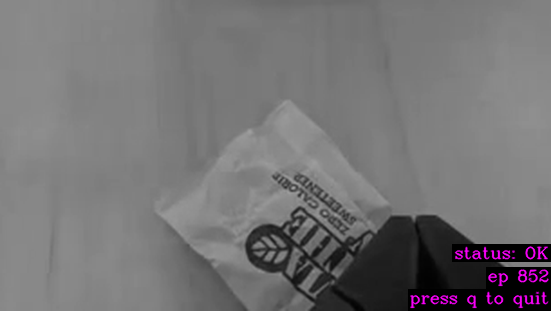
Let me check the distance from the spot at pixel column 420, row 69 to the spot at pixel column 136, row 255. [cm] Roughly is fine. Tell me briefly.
That's roughly 6 cm.
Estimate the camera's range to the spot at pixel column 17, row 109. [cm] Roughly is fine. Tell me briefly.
The spot at pixel column 17, row 109 sits about 10 cm away.
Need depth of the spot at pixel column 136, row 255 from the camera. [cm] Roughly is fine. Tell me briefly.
Its depth is about 10 cm.
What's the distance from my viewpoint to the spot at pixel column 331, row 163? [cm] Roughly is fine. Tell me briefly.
It's about 10 cm away.
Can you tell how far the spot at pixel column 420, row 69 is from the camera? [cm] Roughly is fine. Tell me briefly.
Depth: 11 cm.
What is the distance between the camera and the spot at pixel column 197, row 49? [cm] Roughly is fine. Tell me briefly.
The depth is 11 cm.
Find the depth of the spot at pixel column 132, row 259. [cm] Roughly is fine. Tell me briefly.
Somewhere near 10 cm.
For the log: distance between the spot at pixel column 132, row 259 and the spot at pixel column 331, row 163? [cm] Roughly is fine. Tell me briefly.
About 4 cm, straight-line.
